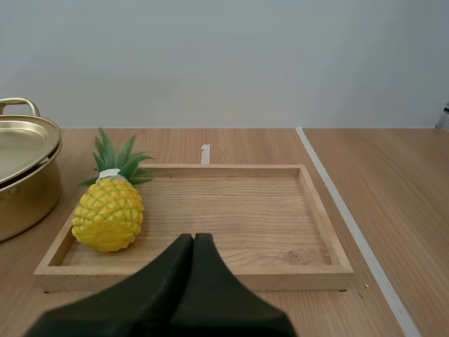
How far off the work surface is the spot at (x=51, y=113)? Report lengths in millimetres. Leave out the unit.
28

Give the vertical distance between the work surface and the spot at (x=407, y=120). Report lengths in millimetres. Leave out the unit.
16

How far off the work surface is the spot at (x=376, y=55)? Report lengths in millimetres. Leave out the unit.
126

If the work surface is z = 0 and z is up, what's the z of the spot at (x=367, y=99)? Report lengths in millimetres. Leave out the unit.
55

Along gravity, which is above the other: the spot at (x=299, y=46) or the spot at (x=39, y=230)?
spot at (x=299, y=46)

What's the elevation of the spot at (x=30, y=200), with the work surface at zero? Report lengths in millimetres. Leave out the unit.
37

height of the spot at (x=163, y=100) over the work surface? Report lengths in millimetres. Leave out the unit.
50

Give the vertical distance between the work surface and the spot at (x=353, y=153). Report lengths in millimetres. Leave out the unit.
0

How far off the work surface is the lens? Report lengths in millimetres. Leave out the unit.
219

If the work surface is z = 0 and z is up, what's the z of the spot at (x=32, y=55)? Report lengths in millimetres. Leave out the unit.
120

